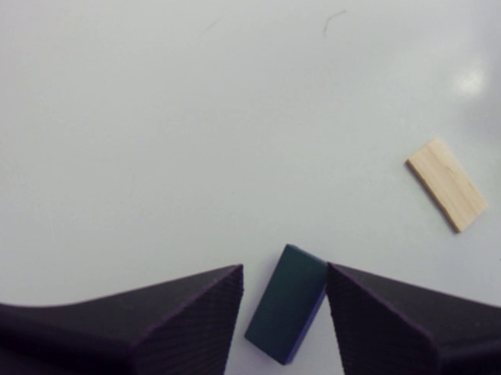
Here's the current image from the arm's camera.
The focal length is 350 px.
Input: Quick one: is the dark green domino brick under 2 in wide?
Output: yep
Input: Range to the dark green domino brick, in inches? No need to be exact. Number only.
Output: 5
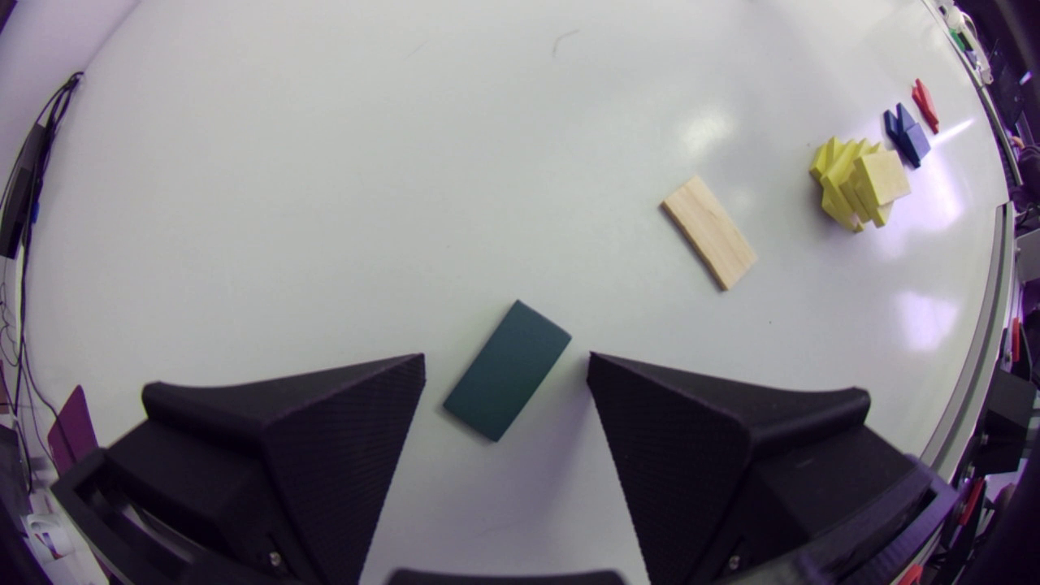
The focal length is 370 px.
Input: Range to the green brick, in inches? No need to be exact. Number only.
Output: 4
